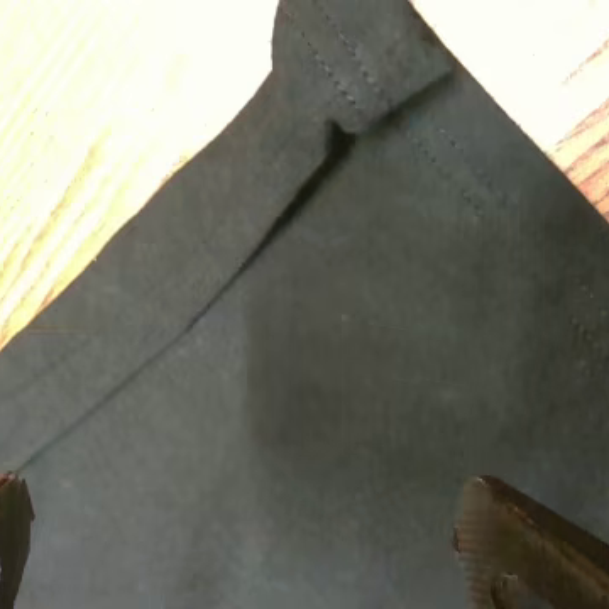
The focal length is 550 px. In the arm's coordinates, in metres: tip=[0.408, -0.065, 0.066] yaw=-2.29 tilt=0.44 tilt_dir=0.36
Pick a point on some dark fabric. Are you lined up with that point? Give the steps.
Dark fabric: pixel (369, 323)
Where the gripper would land: (340, 369)
Error right in the picture ~ 0.008 m
Error up in the picture ~ 0.015 m
Picture right, in the arm's axes = (cos(yaw), sin(yaw)) = (cos(-2.29), sin(-2.29)) = (-0.659, -0.752)
Picture up, in the arm's axes = (-sin(yaw), cos(yaw)) = (0.752, -0.659)
Move = error right * picture right + error up * picture up = 0.008 * (-0.659, -0.752) + 0.015 * (0.752, -0.659) = (0.006, -0.016) m
New position = tip + move = (0.408, -0.065) + (0.006, -0.016) = (0.414, -0.081) m
Length of the move = sqrt(0.006**2 + (-0.016)**2) = 0.017 m
Lined up (within 0.02 m)? 0.017 < 0.02, so yes
